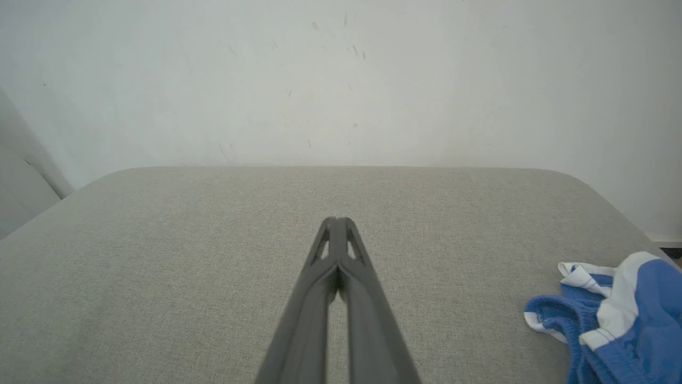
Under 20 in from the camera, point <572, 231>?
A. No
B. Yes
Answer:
B
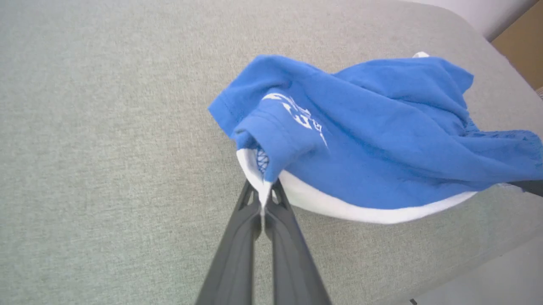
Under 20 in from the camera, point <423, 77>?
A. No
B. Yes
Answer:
B
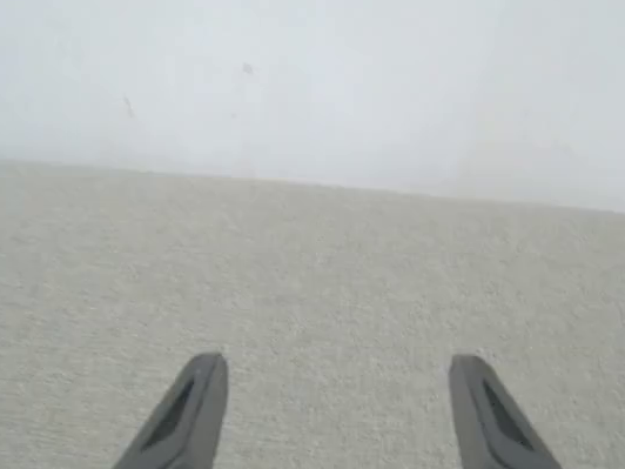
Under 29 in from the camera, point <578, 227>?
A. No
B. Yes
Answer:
B
